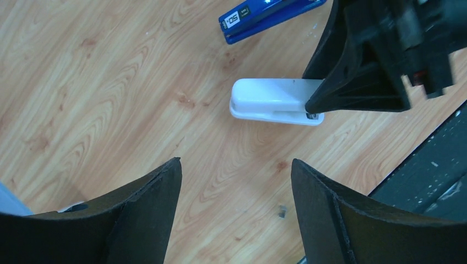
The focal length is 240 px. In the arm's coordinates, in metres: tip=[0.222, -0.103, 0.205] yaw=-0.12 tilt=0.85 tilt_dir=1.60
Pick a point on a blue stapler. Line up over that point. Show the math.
Blue stapler: at (256, 15)
Where the gripper would land: (258, 140)
Gap right in the image ~ -0.001 m
Gap up in the image ~ 0.157 m
Image right, in the arm's axes = (cos(yaw), sin(yaw)) = (cos(-0.12), sin(-0.12)) = (0.993, -0.120)
Image up, in the arm's axes = (-sin(yaw), cos(yaw)) = (0.120, 0.993)
Move = gap right * image right + gap up * image up = -0.001 * (0.993, -0.120) + 0.157 * (0.120, 0.993) = (0.018, 0.156) m
Goal = tip + move = (0.222, -0.103) + (0.018, 0.156) = (0.240, 0.053) m
Length of the move = sqrt(0.018**2 + 0.156**2) = 0.157 m
Lined up before the move (within 0.02 m)? 0.157 >= 0.02, so no
